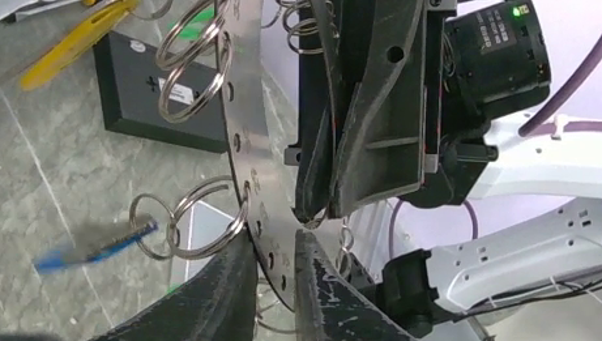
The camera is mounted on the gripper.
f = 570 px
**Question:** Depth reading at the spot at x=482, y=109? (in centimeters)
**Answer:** about 35.9 centimeters

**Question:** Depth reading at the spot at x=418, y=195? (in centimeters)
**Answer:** about 40.1 centimeters

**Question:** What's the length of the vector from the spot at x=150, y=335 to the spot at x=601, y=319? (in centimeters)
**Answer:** about 128.3 centimeters

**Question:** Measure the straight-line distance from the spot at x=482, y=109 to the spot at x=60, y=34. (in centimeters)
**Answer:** about 39.1 centimeters

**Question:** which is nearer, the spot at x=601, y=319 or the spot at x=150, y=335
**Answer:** the spot at x=150, y=335

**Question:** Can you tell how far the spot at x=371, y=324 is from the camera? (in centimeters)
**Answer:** about 8.4 centimeters

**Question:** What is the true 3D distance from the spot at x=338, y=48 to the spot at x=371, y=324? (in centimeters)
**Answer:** about 18.9 centimeters

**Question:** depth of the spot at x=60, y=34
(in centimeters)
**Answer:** about 52.8 centimeters

